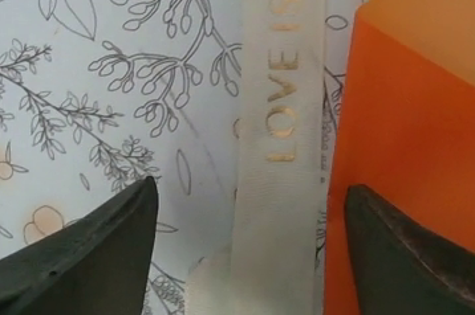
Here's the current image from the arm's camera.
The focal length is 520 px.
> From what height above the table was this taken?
15.6 cm
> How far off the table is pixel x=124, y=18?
0.0 cm
